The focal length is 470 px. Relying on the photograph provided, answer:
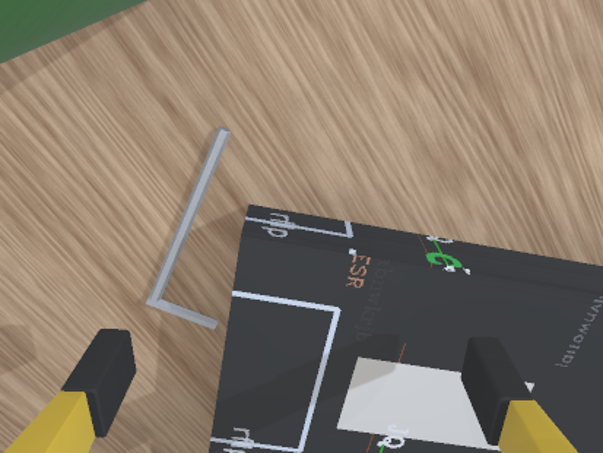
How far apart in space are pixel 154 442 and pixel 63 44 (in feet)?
0.46

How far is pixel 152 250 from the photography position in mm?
144

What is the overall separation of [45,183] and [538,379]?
0.508ft

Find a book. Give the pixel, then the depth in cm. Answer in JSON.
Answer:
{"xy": [389, 361], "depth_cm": 13.8}

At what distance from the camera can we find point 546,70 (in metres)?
0.12

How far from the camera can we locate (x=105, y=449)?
18.1cm

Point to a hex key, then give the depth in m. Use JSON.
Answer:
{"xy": [183, 234], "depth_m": 0.139}

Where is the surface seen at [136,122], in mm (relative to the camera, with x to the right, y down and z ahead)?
(-44, -28, 128)

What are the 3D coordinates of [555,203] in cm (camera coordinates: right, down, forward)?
(7.4, -0.7, 13.7)

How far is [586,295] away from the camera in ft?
0.42

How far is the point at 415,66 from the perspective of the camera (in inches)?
4.79

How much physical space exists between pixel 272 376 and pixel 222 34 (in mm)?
95

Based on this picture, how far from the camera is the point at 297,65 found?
0.12 metres

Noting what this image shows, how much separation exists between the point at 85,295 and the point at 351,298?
85 millimetres

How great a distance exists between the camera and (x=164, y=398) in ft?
0.56

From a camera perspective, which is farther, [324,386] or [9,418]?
[9,418]

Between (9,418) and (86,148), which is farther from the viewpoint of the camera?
(9,418)

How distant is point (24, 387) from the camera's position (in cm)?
16.8

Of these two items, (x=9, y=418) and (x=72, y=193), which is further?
(x=9, y=418)
